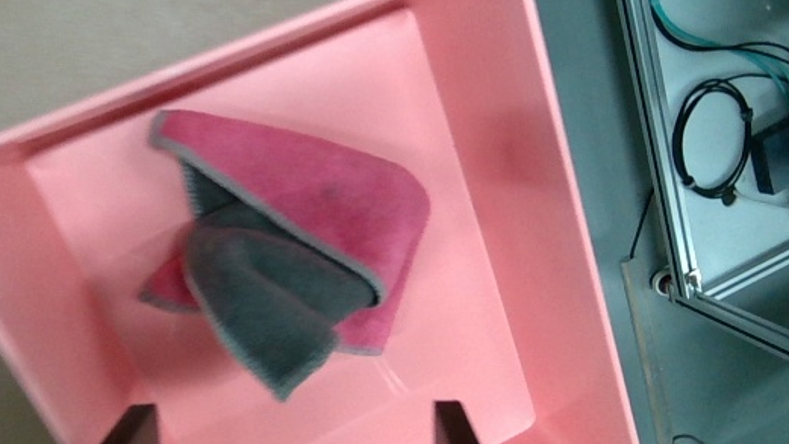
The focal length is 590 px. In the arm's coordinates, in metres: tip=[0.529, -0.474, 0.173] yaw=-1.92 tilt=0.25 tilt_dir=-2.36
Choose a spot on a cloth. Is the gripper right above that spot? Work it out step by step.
Cloth: at (302, 206)
Going straight down, the gripper lands at: (259, 299)
Offset right in the image ~ 0.030 m
Offset up in the image ~ 0.027 m
Image right, in the arm's axes = (cos(yaw), sin(yaw)) = (cos(-1.92), sin(-1.92)) = (-0.342, -0.940)
Image up, in the arm's axes = (-sin(yaw), cos(yaw)) = (0.940, -0.342)
Move = offset right * image right + offset up * image up = 0.030 * (-0.342, -0.940) + 0.027 * (0.940, -0.342) = (0.015, -0.037) m
Target = tip + move = (0.529, -0.474) + (0.015, -0.037) = (0.544, -0.511) m
Length of the move = sqrt(0.015**2 + (-0.037)**2) = 0.040 m
Lined up (within 0.02 m)? 0.040 >= 0.02, so no
